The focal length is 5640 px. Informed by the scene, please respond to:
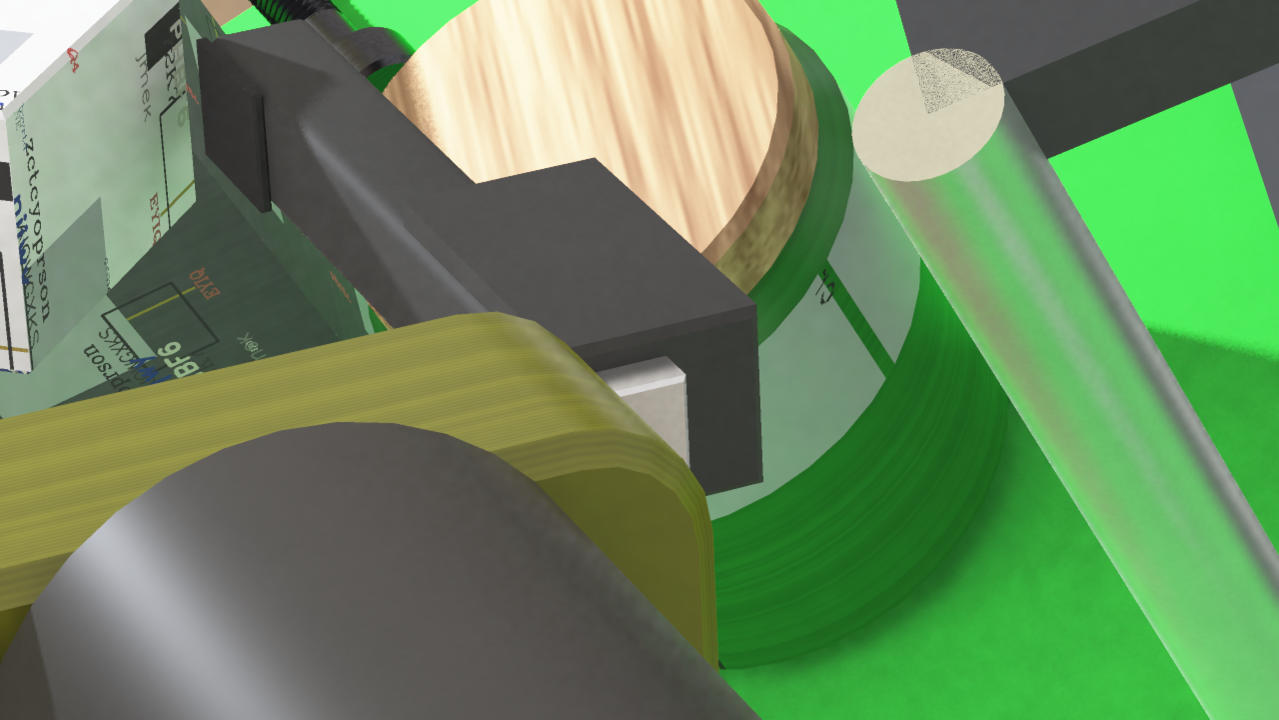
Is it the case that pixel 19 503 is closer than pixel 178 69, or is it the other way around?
pixel 19 503

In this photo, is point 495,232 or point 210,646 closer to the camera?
point 210,646

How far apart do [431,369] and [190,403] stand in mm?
24

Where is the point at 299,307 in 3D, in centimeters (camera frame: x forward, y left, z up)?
(99.2, 6.0, 0.9)

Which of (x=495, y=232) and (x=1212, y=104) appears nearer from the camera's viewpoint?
(x=495, y=232)

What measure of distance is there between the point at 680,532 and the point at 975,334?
0.311 ft

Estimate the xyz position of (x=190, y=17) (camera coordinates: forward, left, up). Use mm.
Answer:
(1000, 80, 61)

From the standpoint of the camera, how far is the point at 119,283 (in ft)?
3.204

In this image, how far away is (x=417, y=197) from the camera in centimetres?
62.2

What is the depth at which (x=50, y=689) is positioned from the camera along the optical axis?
1.678ft

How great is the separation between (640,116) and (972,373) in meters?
0.083

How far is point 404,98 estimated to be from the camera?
3.105 ft

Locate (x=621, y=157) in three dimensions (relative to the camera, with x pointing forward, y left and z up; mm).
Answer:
(920, 3, 33)

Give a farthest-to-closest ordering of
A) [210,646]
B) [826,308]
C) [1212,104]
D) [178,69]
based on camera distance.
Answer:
[1212,104]
[826,308]
[178,69]
[210,646]

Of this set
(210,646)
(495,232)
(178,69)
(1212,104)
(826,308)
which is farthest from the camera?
(1212,104)

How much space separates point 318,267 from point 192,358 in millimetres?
30

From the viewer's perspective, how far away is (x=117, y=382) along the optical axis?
39.18 inches

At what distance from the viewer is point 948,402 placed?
0.958m

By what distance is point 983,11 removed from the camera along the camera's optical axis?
61.9cm

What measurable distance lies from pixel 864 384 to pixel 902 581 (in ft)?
0.151

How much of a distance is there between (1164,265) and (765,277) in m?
0.108

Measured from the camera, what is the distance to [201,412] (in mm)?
551

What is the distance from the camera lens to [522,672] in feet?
1.577
